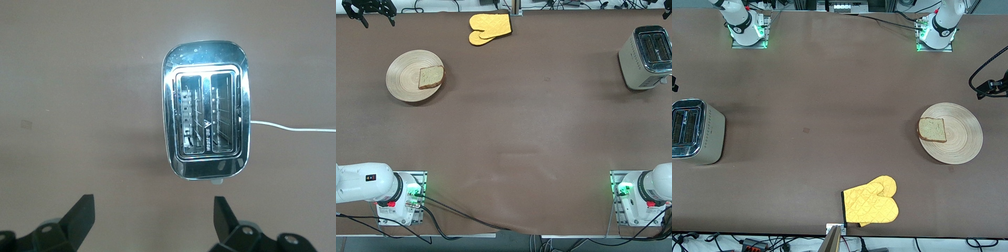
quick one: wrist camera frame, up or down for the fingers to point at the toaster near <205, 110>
In the picture, up.
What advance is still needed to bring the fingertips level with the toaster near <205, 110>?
Approx. 0.211 m.
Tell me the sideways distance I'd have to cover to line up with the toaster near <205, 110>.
My estimate is 0.078 m to the right.
